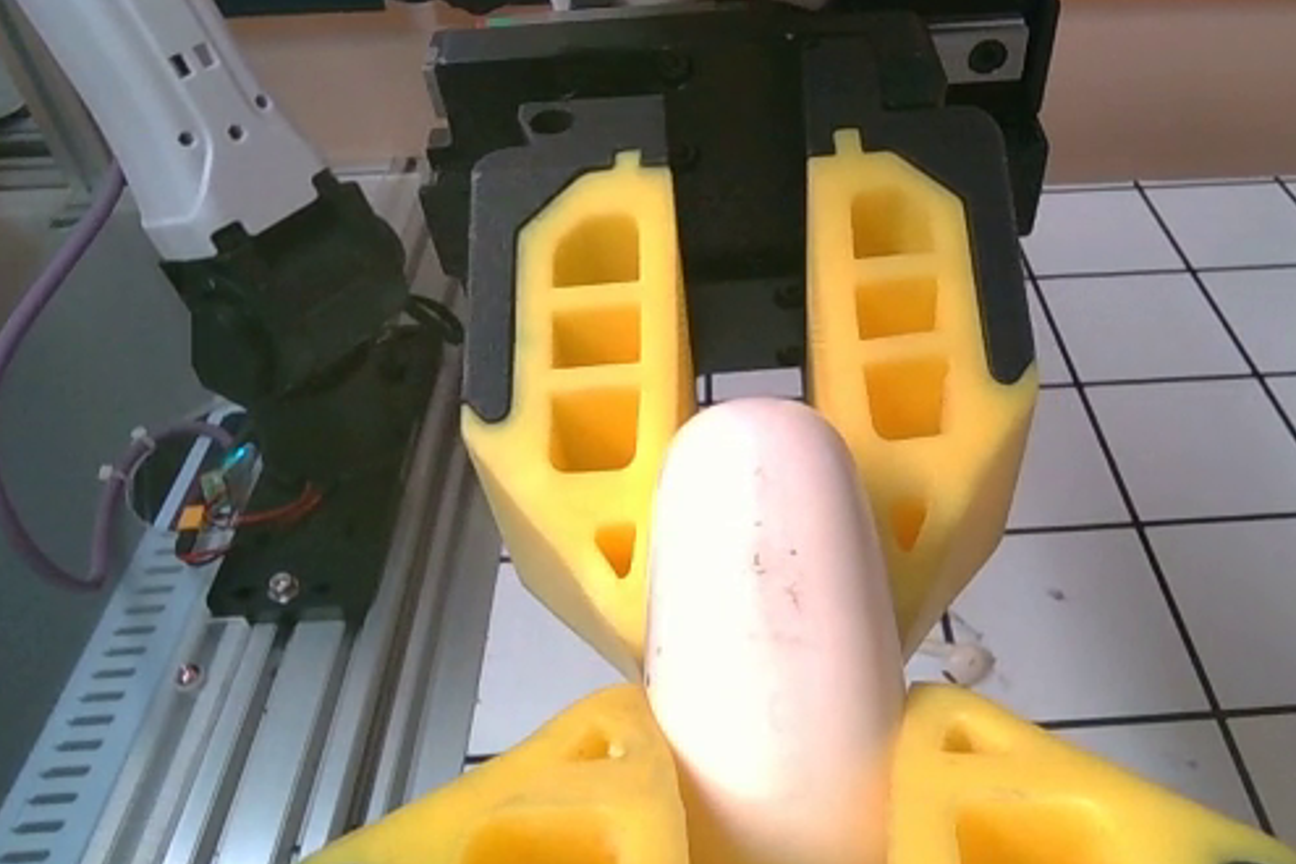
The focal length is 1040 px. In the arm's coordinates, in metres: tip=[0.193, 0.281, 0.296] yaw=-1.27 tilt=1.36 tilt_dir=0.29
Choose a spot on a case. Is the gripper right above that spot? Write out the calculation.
Case: pixel (763, 627)
Spot straight below the gripper: (784, 756)
Offset right in the image ~ -0.003 m
Offset up in the image ~ 0.001 m
Image right, in the arm's axes = (cos(yaw), sin(yaw)) = (cos(-1.27), sin(-1.27)) = (0.296, -0.955)
Image up, in the arm's axes = (-sin(yaw), cos(yaw)) = (0.955, 0.296)
Move = offset right * image right + offset up * image up = -0.003 * (0.296, -0.955) + 0.001 * (0.955, 0.296) = (0.000, 0.003) m
Goal = tip + move = (0.193, 0.281) + (0.000, 0.003) = (0.193, 0.284) m
Distance to move = sqrt(0.000**2 + 0.003**2) = 0.003 m
Lined up (within 0.02 m)? 0.003 < 0.02, so yes
